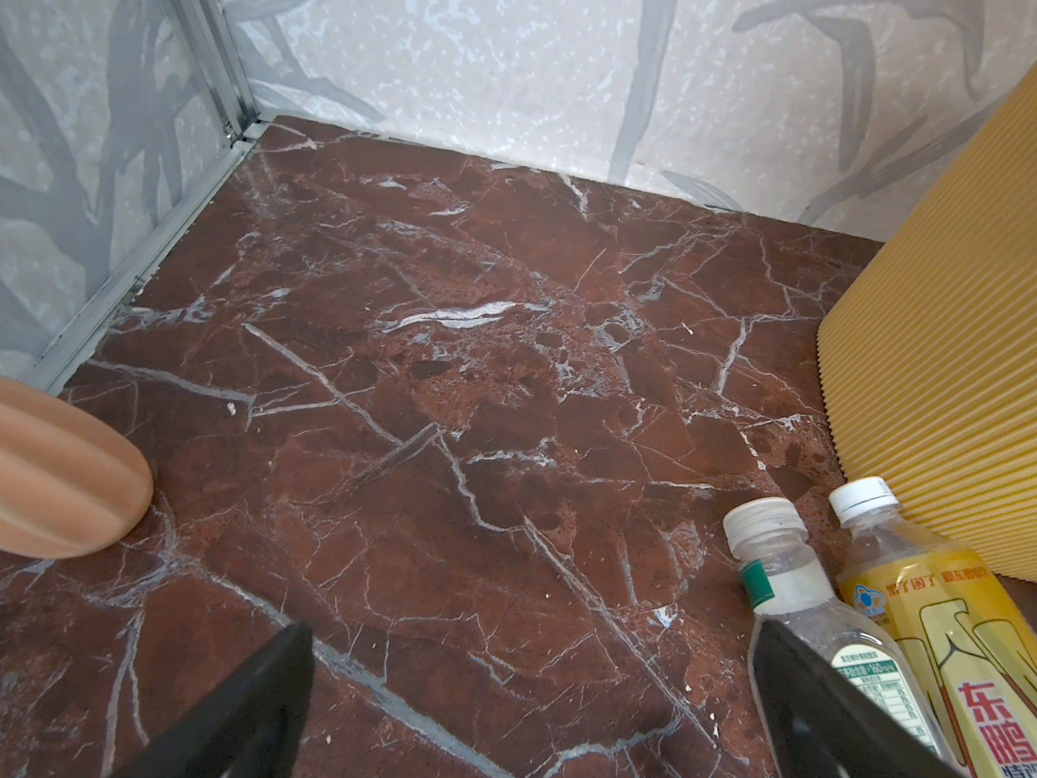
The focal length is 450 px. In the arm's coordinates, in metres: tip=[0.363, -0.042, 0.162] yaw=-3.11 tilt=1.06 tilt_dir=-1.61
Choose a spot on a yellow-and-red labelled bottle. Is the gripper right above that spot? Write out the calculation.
Yellow-and-red labelled bottle: pixel (1022, 731)
Going straight down, the gripper lands at: (486, 691)
Error right in the picture ≈ 0.216 m
Error up in the picture ≈ -0.015 m
Picture right, in the arm's axes = (cos(yaw), sin(yaw)) = (cos(-3.11), sin(-3.11)) = (-1.000, -0.032)
Picture up, in the arm's axes = (-sin(yaw), cos(yaw)) = (0.032, -1.000)
Move = error right × picture right + error up × picture up = 0.216 × (-1.000, -0.032) + (-0.015) × (0.032, -1.000) = (-0.216, 0.008) m
Target = tip + move = (0.363, -0.042) + (-0.216, 0.008) = (0.147, -0.034) m
Length of the move = √((-0.216)² + 0.008²) = 0.216 m
Lined up (within 0.02 m)? 0.216 ≥ 0.02, so no
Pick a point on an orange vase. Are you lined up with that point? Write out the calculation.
Orange vase: pixel (14, 468)
Going straight down, the gripper lands at: (486, 691)
Error right in the picture ≈ -0.187 m
Error up in the picture ≈ 0.065 m
Picture right, in the arm's axes = (cos(yaw), sin(yaw)) = (cos(-3.11), sin(-3.11)) = (-1.000, -0.032)
Picture up, in the arm's axes = (-sin(yaw), cos(yaw)) = (0.032, -1.000)
Move = error right × picture right + error up × picture up = -0.187 × (-1.000, -0.032) + 0.065 × (0.032, -1.000) = (0.189, -0.059) m
Target = tip + move = (0.363, -0.042) + (0.189, -0.059) = (0.552, -0.101) m
Length of the move = √(0.189² + (-0.059)²) = 0.198 m
Lined up (within 0.02 m)? 0.198 ≥ 0.02, so no
